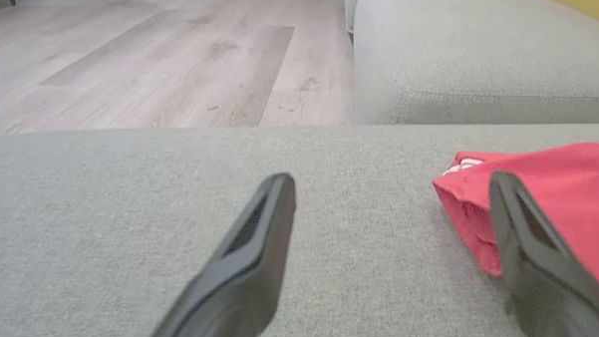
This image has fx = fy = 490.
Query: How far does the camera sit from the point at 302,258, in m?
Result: 0.270 m
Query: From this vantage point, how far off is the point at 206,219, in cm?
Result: 30.9 cm
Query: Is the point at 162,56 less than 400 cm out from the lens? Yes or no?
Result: yes
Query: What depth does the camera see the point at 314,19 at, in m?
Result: 2.489 m
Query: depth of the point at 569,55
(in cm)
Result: 68.5 cm
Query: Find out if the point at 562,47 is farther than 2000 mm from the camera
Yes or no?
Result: no
